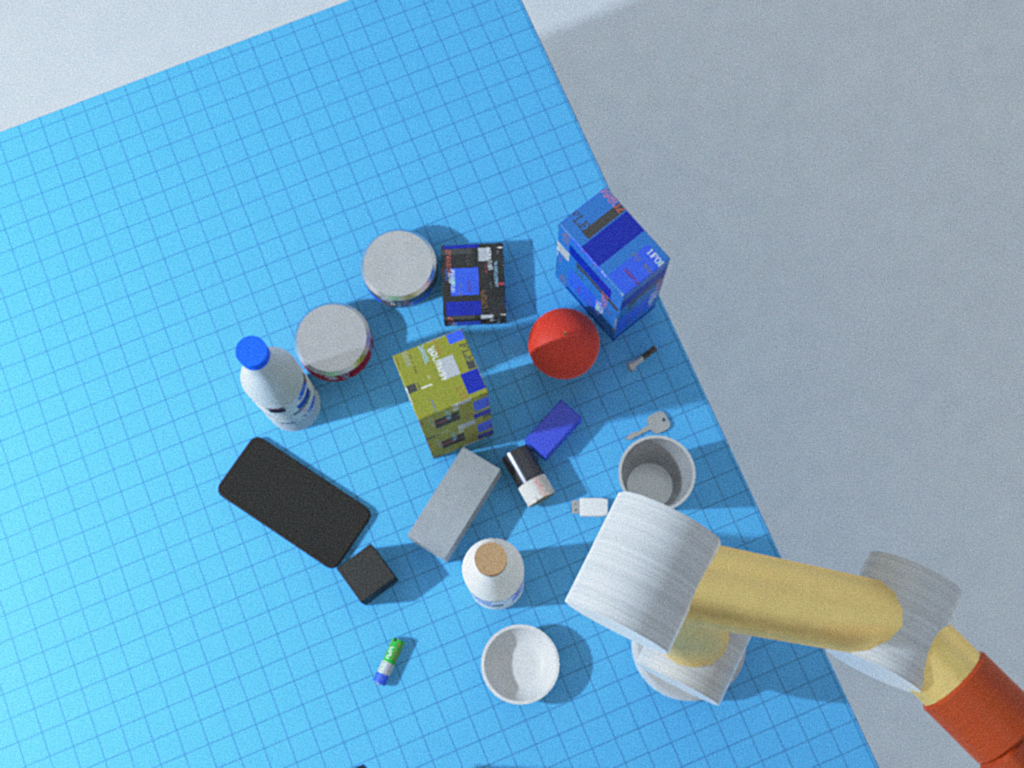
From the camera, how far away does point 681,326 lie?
2.24 metres

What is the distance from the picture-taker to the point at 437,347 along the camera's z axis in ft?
4.11

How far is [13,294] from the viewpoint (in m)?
1.49

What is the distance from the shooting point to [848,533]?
2151mm

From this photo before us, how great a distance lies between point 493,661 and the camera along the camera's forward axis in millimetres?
1373

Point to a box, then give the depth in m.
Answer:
(609, 263), 1.310 m

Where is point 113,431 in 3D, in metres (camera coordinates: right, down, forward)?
(-0.444, 0.053, 1.448)

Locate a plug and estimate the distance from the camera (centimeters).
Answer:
[590,507], 141.2 centimeters

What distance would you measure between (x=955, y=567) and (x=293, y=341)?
1232mm

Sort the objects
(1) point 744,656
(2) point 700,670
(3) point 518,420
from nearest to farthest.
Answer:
(2) point 700,670 → (1) point 744,656 → (3) point 518,420

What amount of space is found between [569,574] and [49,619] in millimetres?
562

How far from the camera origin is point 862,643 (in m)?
1.12

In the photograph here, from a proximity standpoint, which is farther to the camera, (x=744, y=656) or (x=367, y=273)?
(x=367, y=273)

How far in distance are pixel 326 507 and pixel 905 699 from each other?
113.3cm

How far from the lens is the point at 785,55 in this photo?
7.740 ft

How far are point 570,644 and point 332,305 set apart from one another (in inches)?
17.83

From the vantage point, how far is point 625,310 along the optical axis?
53.95 inches

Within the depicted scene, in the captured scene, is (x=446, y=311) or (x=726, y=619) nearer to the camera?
(x=726, y=619)

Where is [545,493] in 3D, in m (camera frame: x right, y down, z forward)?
(0.036, 0.117, 1.393)
